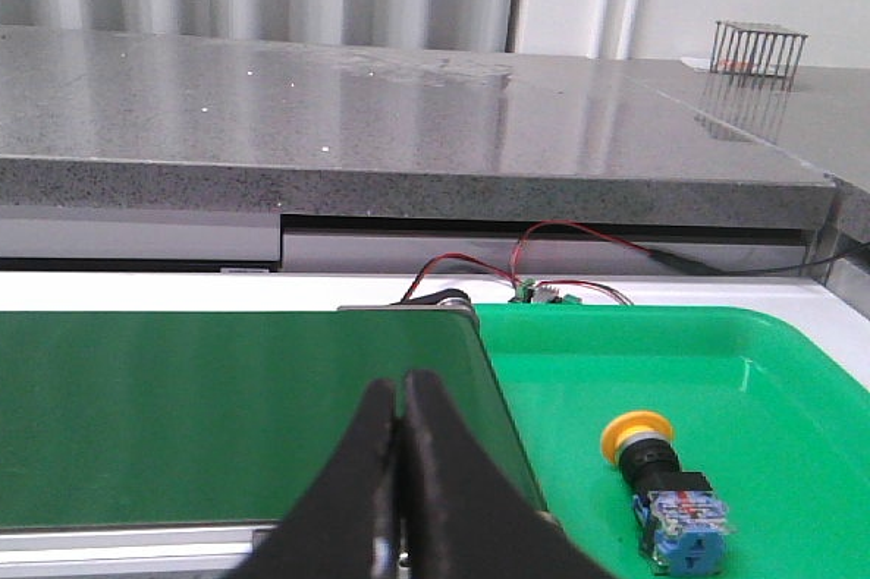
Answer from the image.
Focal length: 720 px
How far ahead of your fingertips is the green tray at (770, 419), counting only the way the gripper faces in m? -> Looks like 0.276 metres.
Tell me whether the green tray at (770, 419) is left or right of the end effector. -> Right, judging by the image.
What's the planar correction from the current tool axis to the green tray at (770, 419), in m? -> The gripper should go 0.221 metres right and 0.188 metres down.
